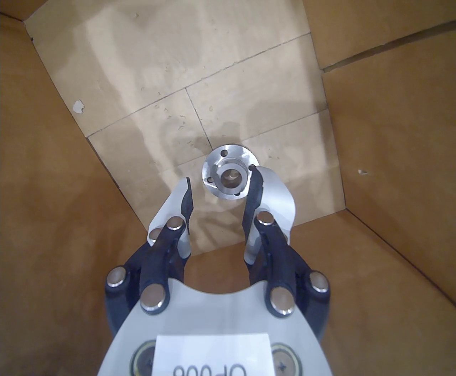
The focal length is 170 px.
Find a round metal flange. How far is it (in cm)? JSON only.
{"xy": [227, 168], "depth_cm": 14.8}
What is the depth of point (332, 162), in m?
0.164
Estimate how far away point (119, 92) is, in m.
0.147
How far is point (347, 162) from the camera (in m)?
0.150
